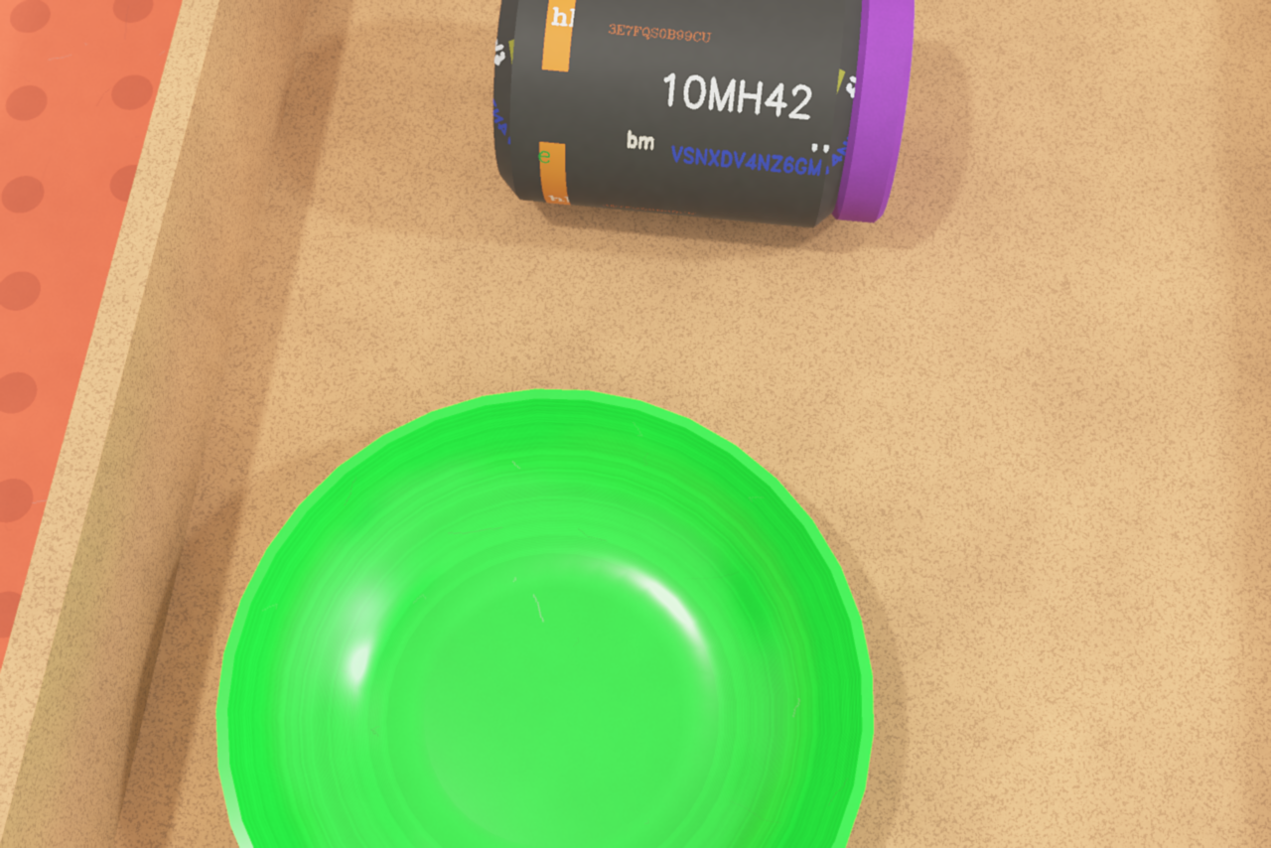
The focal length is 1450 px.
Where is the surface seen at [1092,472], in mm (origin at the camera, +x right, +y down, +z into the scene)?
(139, 15, 441)

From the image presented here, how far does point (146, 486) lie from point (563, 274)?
14.5cm

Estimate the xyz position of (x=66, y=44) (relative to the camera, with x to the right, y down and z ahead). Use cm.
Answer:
(-19.7, -13.2, 50.3)

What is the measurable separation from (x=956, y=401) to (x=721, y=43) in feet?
0.436

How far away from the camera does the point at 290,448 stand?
0.445m

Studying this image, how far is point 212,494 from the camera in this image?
44.0 centimetres

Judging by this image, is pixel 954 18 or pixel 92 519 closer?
pixel 92 519

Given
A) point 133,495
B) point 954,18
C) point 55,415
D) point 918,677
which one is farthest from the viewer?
point 954,18

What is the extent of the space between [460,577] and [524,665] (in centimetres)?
3.2

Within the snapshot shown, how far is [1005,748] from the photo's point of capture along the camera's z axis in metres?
0.411

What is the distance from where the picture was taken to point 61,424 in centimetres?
45.2

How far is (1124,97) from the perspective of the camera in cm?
48.8

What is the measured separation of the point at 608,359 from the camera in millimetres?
455

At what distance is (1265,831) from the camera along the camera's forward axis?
403mm

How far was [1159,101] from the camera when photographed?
0.488 m

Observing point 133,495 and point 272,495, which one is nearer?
point 133,495

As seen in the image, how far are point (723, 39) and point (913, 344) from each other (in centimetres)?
11.6

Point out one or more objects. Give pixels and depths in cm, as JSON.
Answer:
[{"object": "jar", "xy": [704, 105], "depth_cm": 40.6}]
